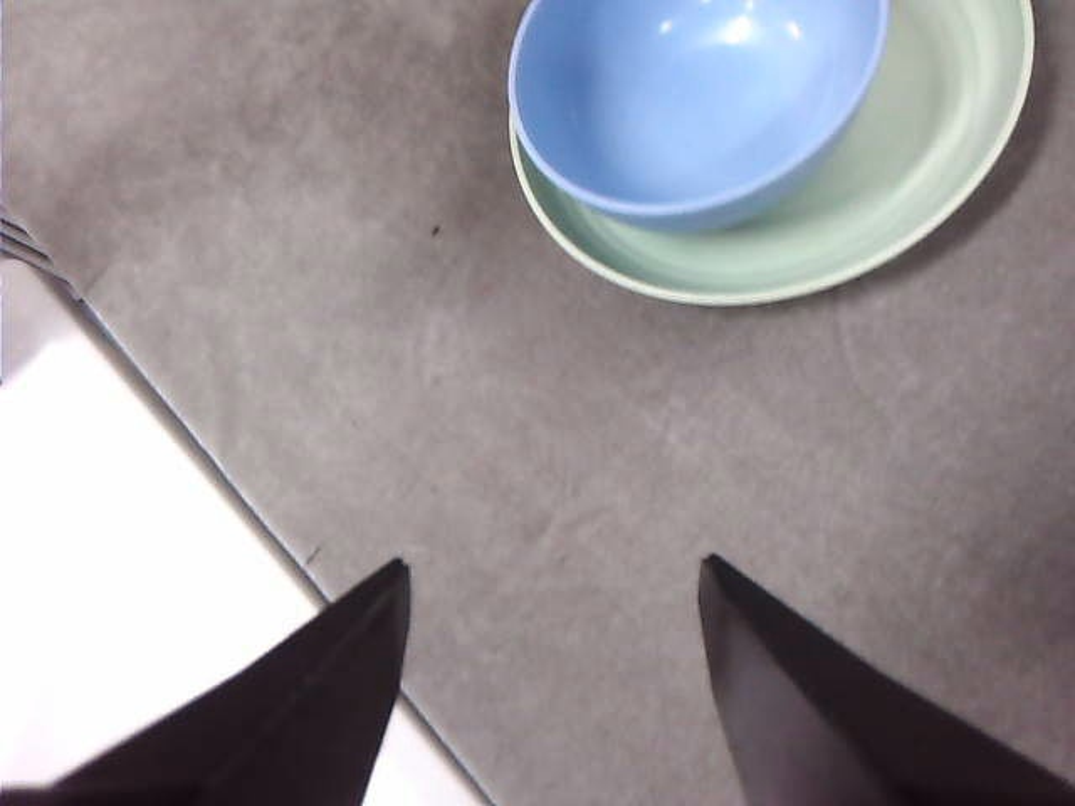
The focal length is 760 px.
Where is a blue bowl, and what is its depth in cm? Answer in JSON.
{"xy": [674, 113], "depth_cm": 33.2}
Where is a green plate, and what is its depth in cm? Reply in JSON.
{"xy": [931, 130], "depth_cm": 28.7}
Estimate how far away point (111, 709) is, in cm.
34.4
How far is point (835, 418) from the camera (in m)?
0.277
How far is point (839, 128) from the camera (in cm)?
24.6
